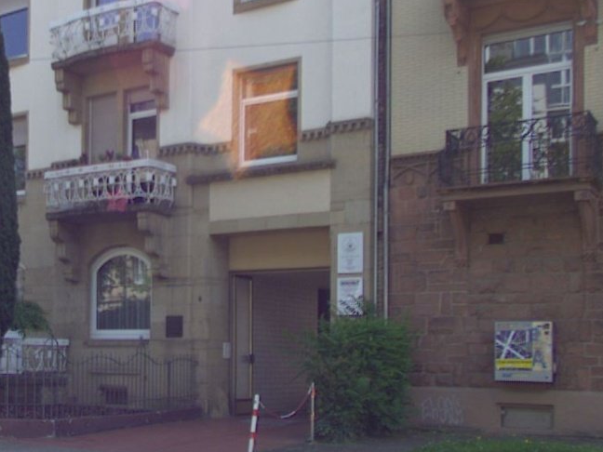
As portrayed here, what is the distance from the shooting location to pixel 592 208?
55.3ft

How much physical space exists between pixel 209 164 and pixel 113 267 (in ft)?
11.2

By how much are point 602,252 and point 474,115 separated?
324 cm

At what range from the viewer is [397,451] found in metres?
14.8

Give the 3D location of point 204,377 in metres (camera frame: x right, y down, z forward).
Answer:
(-2.02, 3.09, 19.65)

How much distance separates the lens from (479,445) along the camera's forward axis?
1430cm

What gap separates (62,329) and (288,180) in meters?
6.42

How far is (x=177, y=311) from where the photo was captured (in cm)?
2003

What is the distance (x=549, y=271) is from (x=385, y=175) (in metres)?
3.44

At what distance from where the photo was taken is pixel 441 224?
1832 centimetres

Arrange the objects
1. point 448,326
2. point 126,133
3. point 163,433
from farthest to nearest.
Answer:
point 126,133 > point 448,326 > point 163,433

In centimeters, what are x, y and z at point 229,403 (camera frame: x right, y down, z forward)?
(-153, 374, 2023)

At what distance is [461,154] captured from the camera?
18.3m

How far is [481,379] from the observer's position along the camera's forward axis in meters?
17.6

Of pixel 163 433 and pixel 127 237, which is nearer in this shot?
pixel 163 433

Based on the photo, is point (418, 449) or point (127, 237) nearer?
point (418, 449)

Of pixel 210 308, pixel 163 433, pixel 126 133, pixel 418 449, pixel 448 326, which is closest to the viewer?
pixel 418 449

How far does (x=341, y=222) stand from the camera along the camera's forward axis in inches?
741

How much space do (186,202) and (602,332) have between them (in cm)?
833

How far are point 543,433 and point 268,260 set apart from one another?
21.0ft

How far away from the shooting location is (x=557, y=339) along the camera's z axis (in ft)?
56.3

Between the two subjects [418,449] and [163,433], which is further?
[163,433]

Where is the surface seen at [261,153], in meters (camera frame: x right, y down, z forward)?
(-1.01, -1.68, 23.09)
